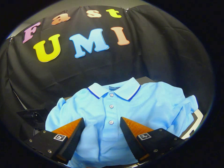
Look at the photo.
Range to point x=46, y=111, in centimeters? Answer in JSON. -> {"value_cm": 58.4}
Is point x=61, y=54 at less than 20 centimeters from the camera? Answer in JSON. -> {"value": false}
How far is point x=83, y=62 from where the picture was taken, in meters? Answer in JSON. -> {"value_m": 0.680}
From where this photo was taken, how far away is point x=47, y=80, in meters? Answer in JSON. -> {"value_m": 0.570}
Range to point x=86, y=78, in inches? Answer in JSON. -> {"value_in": 29.2}
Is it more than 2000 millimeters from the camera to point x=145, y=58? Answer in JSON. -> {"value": false}
